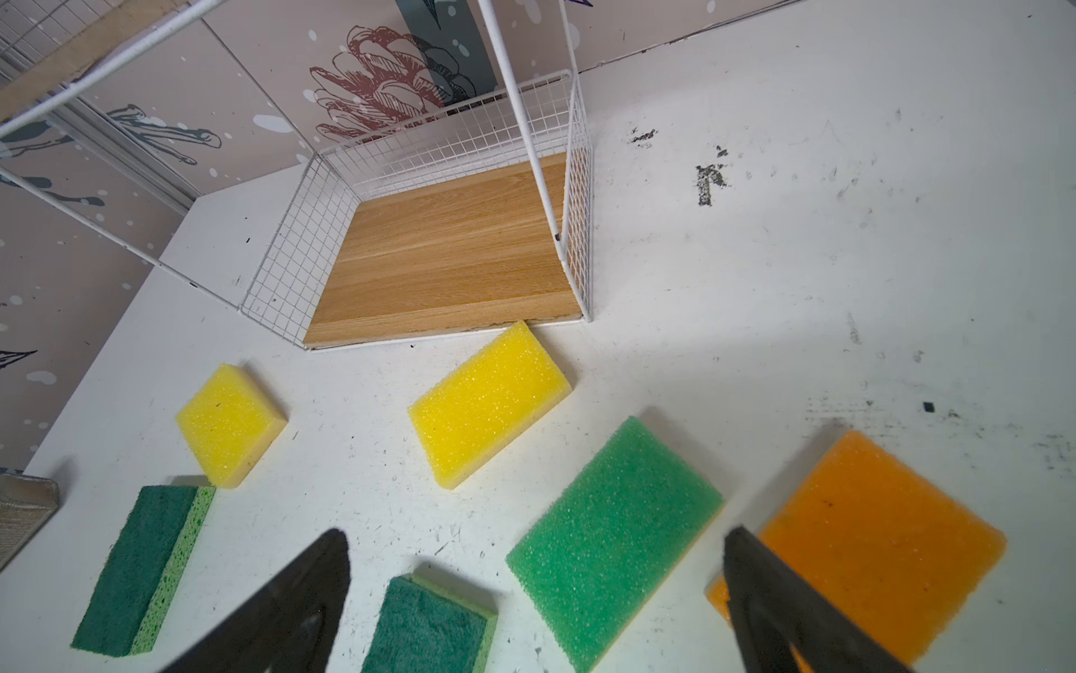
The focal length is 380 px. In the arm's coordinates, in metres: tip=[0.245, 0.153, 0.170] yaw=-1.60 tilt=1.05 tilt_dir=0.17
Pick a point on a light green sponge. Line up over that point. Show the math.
Light green sponge: pixel (611, 542)
Where the gripper would land: (613, 564)
Error right in the image ≈ 0.000 m
Error up in the image ≈ 0.010 m
Image right, in the arm's axes = (cos(yaw), sin(yaw)) = (cos(-1.60), sin(-1.60)) = (-0.029, -1.000)
Image up, in the arm's axes = (-sin(yaw), cos(yaw)) = (1.000, -0.029)
Move = error right * image right + error up * image up = 0.000 * (-0.029, -1.000) + 0.010 * (1.000, -0.029) = (0.010, 0.000) m
Target = tip + move = (0.245, 0.153) + (0.010, 0.000) = (0.255, 0.153) m
Distance to move = sqrt(0.010^2 + 0.000^2) = 0.010 m
Lined up before the move (within 0.02 m)? 0.010 < 0.02, so yes
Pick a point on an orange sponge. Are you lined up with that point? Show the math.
Orange sponge: pixel (873, 542)
Where the gripper would land: (613, 564)
Error right in the image ≈ 0.127 m
Error up in the image ≈ 0.007 m
Image right, in the arm's axes = (cos(yaw), sin(yaw)) = (cos(-1.60), sin(-1.60)) = (-0.029, -1.000)
Image up, in the arm's axes = (-sin(yaw), cos(yaw)) = (1.000, -0.029)
Move = error right * image right + error up * image up = 0.127 * (-0.029, -1.000) + 0.007 * (1.000, -0.029) = (0.003, -0.127) m
Target = tip + move = (0.245, 0.153) + (0.003, -0.127) = (0.248, 0.026) m
Distance to move = sqrt(0.003^2 + (-0.127)^2) = 0.127 m
Lined up (within 0.02 m)? 0.127 >= 0.02, so no
